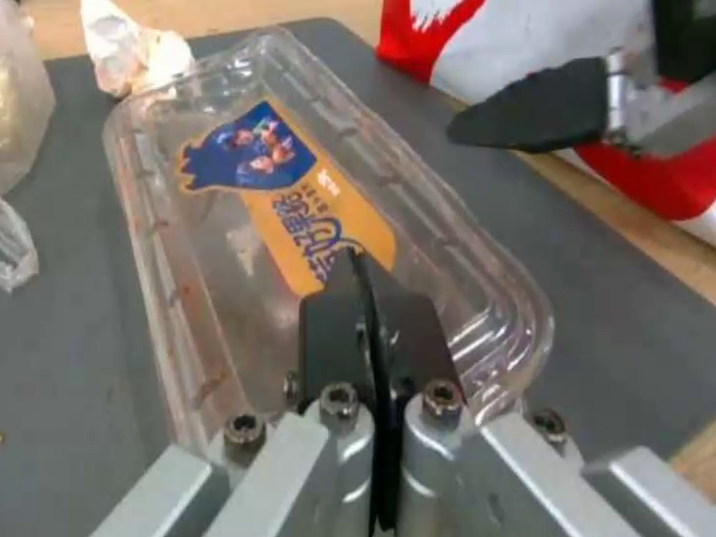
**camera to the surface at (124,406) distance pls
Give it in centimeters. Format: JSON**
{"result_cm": 16.1}

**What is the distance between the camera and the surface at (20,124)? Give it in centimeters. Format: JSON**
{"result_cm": 23.2}

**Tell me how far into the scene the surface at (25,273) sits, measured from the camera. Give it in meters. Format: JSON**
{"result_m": 0.193}

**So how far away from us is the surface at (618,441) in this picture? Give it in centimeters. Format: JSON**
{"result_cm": 17.7}

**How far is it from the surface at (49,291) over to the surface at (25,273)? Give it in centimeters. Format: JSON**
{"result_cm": 1.3}

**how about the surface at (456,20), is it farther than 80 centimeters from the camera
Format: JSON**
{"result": false}

